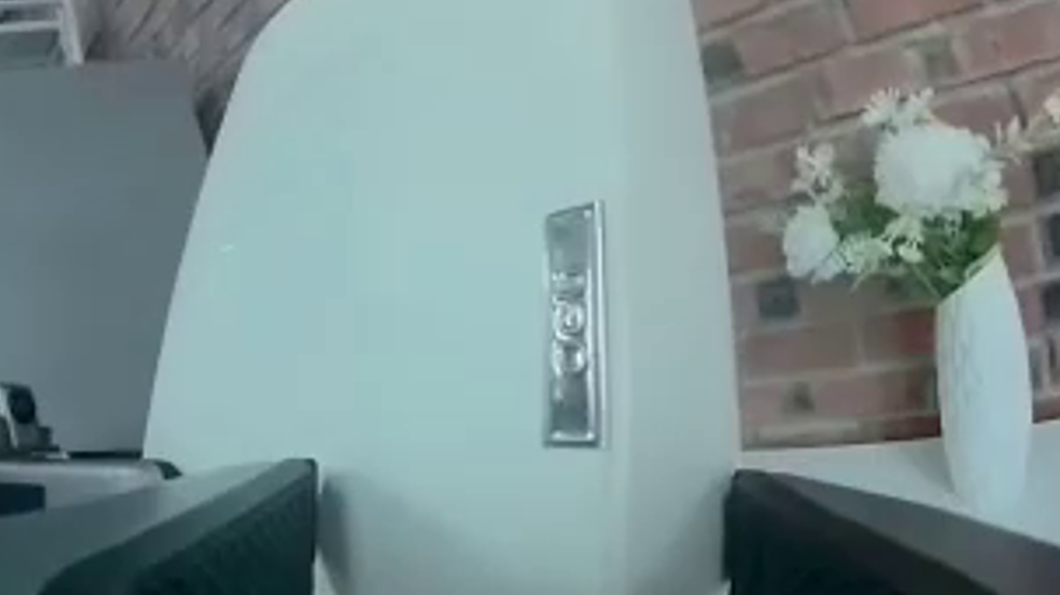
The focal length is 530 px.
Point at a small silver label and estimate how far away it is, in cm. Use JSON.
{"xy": [571, 330], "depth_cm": 7.3}
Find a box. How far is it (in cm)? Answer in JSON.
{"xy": [470, 463], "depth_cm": 7.6}
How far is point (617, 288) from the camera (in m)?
0.072
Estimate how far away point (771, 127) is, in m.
0.454
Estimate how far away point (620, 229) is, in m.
0.075
